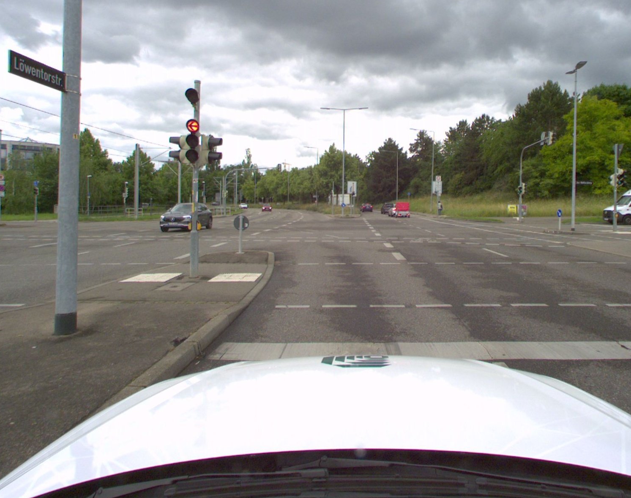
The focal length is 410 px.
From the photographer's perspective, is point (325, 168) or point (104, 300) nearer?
point (104, 300)

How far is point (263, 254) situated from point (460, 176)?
63308mm

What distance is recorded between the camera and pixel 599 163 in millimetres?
41730

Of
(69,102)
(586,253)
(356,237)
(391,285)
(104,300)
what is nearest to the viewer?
(69,102)

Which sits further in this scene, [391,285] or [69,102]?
[391,285]

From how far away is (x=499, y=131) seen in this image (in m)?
55.2

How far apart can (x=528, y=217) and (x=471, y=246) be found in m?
25.0

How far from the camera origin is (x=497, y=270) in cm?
864

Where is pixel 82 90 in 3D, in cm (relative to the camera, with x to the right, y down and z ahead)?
(-256, -174, 459)

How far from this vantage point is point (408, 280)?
7889 mm

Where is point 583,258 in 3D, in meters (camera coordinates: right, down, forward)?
(7.03, 0.26, 10.29)

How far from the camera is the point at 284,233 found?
2133cm

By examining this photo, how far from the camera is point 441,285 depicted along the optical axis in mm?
7373

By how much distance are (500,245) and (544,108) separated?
4459 cm

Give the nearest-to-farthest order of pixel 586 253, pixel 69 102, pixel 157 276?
1. pixel 69 102
2. pixel 157 276
3. pixel 586 253

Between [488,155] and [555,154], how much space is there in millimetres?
19164

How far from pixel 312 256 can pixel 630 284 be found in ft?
23.9

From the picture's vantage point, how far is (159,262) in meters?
11.2

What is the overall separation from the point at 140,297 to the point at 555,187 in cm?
5026

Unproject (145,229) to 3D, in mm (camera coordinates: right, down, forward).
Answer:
(-10515, -1336, 26704)

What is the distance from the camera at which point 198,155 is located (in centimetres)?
801

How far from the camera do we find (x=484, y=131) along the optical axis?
58.1 m

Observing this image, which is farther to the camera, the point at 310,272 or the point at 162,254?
the point at 162,254
